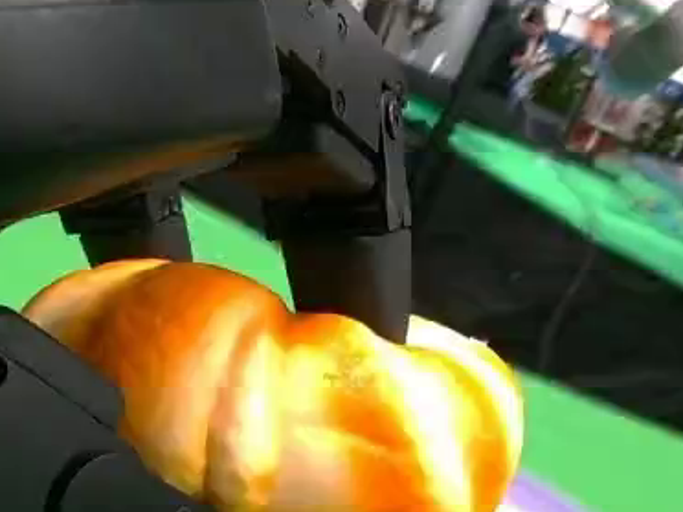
Q: If I'm looking through this camera, how far away is the surface at [469, 8]? Reply in plain English.
A: Estimated at 66.7 inches.
Q: i need the depth for the surface at [663, 252]
Reply in plain English.
A: That's 36.8 inches.
Q: is the surface at [428, 274] more distant from the lens than the surface at [548, 450]
A: Yep
Q: Given the surface at [660, 66] and the surface at [505, 265], return the one closer to the camera. Reply in plain English.
A: The surface at [505, 265], I think.
Q: how far away is the surface at [428, 274] from the surface at [660, 66]
Reply in plain English.
A: I get 35.6 inches.
